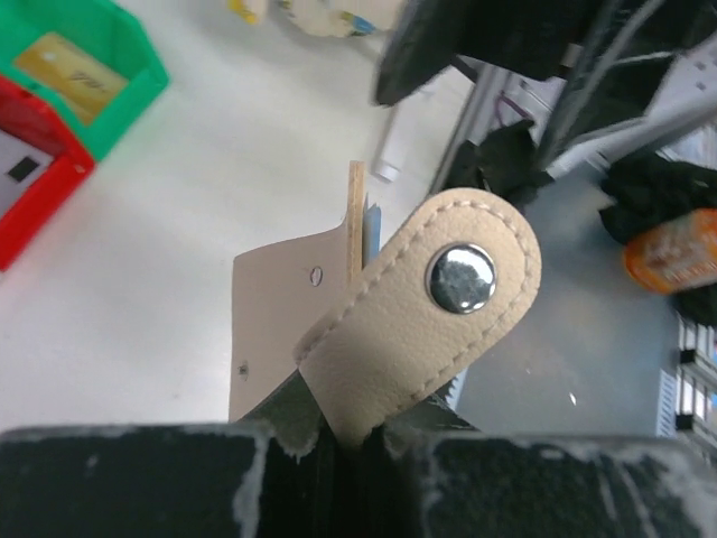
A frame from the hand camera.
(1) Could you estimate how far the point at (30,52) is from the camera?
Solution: 45.6 cm
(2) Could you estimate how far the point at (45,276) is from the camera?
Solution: 40.7 cm
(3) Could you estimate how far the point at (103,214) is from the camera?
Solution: 44.4 cm
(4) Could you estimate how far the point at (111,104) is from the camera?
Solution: 43.4 cm
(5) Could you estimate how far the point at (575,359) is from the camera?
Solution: 66.4 cm
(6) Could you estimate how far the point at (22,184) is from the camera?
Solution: 40.2 cm
